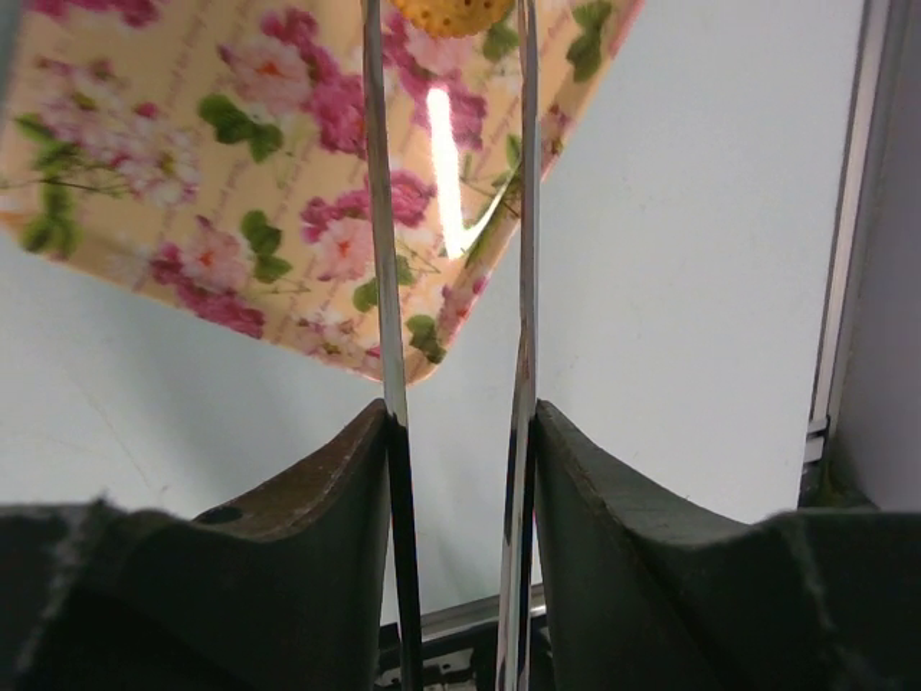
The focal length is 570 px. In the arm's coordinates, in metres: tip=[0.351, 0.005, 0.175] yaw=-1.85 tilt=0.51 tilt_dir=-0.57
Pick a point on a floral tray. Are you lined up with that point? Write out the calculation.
Floral tray: at (183, 143)
Spot straight below the gripper: (417, 264)
Gap right in the picture: about -0.102 m
Gap up in the picture: about 0.062 m
Picture right, in the arm's axes = (cos(yaw), sin(yaw)) = (cos(-1.85), sin(-1.85)) = (-0.276, -0.961)
Picture up, in the arm's axes = (-sin(yaw), cos(yaw)) = (0.961, -0.276)
Move = gap right * picture right + gap up * picture up = -0.102 * (-0.276, -0.961) + 0.062 * (0.961, -0.276) = (0.088, 0.081) m
Target = tip + move = (0.351, 0.005) + (0.088, 0.081) = (0.439, 0.086) m
Distance to move = sqrt(0.088^2 + 0.081^2) = 0.120 m
Lined up (within 0.02 m)? 0.120 >= 0.02, so no
